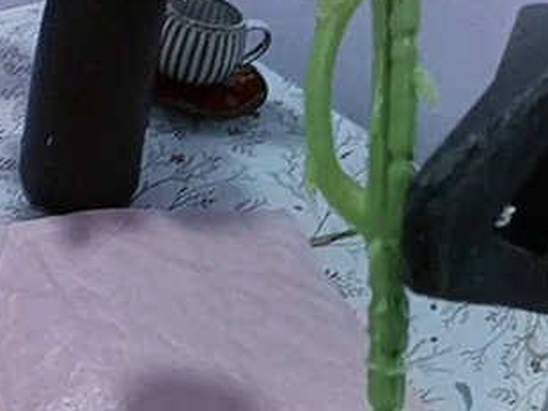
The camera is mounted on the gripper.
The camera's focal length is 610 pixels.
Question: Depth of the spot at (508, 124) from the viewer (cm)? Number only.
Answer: 8.0

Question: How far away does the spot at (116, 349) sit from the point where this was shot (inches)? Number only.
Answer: 14.3

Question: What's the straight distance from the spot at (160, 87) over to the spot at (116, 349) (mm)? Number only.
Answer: 308

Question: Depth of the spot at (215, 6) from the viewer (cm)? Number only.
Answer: 62.6

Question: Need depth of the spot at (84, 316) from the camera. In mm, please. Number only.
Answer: 375

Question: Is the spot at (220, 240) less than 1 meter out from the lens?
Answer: yep

